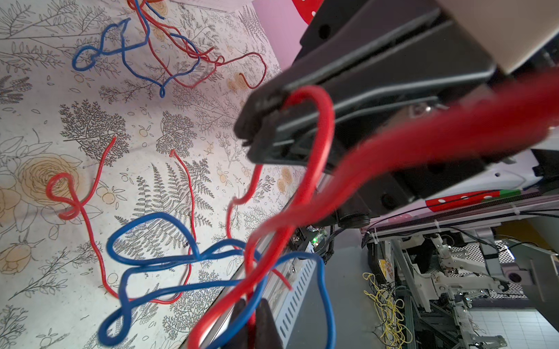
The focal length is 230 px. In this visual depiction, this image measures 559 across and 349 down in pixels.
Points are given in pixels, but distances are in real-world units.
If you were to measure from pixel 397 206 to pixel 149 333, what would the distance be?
22.2 centimetres

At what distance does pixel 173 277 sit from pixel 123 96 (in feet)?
0.63

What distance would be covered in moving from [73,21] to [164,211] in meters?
0.20

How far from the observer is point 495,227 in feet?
2.16

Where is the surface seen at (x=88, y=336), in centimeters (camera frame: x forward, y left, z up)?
(15.6, 14.6, -11.5)

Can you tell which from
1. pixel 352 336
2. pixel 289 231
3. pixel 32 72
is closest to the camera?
pixel 289 231

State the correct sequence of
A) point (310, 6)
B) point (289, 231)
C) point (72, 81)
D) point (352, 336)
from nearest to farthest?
point (289, 231) → point (72, 81) → point (352, 336) → point (310, 6)

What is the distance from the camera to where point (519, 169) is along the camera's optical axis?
35.6 cm

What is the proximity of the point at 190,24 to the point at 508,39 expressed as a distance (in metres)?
0.41

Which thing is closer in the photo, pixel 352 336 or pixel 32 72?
pixel 32 72

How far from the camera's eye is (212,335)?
242 mm

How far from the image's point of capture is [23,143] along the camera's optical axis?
156mm

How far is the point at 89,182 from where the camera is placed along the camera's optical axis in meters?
0.19

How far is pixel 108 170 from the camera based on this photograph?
0.662 ft

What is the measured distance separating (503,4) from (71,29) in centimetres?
31.8

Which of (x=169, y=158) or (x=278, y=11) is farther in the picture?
(x=278, y=11)

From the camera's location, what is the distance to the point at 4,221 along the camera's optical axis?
5.35 inches

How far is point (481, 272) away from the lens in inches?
42.59

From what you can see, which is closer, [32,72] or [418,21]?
[418,21]

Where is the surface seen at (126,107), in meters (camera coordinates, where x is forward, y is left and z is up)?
(0.236, 0.169, 0.069)

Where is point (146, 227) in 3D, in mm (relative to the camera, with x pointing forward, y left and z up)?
(217, 134, -50)

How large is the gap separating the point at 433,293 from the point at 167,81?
4.600 feet

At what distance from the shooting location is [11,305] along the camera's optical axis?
12.8 centimetres
